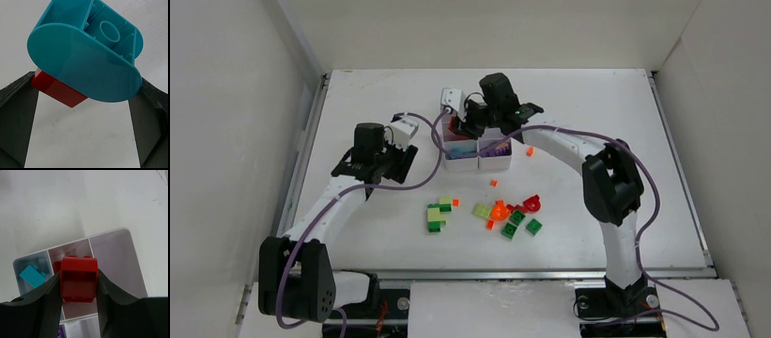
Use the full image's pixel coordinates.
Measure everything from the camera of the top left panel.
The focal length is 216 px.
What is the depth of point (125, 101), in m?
0.24
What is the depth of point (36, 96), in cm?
14.2
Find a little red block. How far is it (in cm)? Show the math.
Position in the image: (58, 89)
Opposite edges: (33, 76), (79, 103)
Apparent span = √((79 − 33)² + (103 − 76)²) = 53 px
Actual span ≈ 3.2 cm
Depth = focal length × actual span ÷ apparent span = 216 × 3.2 ÷ 53 = 13.0 cm
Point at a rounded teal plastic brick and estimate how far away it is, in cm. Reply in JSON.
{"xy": [89, 50], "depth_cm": 9.8}
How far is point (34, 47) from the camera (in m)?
0.11
